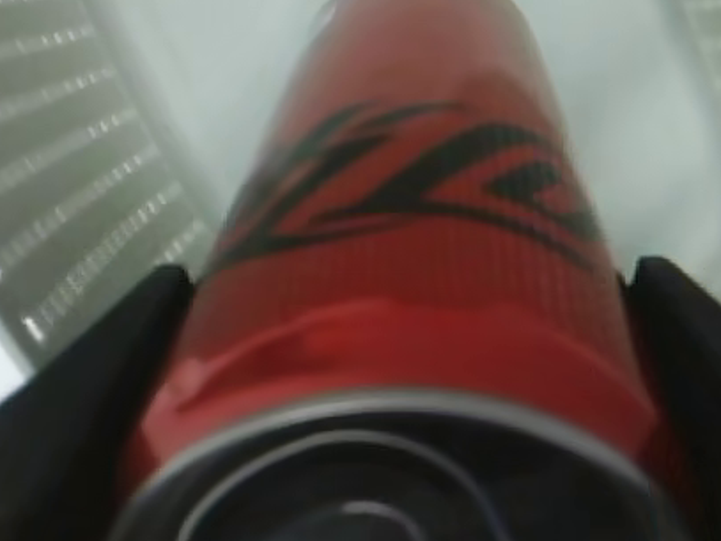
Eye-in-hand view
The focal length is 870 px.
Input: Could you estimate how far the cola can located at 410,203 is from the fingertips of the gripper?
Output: 4.1 cm
